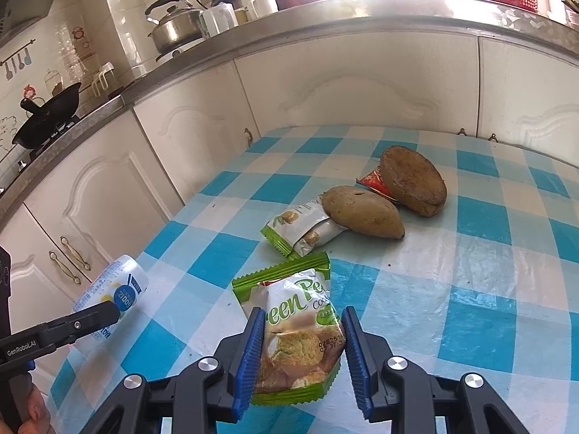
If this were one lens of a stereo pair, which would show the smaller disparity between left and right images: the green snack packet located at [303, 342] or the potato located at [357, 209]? the potato
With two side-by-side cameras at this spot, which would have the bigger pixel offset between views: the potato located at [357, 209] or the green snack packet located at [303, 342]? the green snack packet
